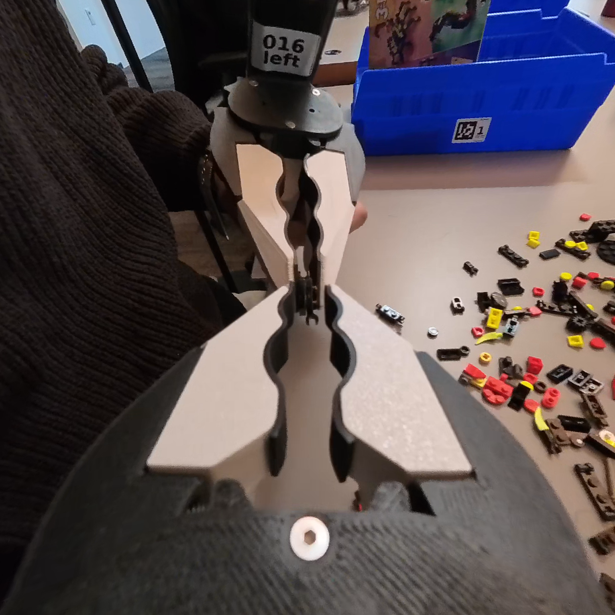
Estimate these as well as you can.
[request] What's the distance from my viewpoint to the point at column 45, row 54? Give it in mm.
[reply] I'd estimate 179 mm.
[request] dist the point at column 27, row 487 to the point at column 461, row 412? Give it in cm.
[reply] They're about 17.9 cm apart.
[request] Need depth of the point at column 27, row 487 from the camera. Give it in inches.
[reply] That's 5.5 in.
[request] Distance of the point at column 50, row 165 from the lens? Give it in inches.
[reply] Roughly 6.5 in.
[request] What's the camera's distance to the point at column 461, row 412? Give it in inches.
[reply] Roughly 2.9 in.
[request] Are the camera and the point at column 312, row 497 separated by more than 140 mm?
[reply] yes
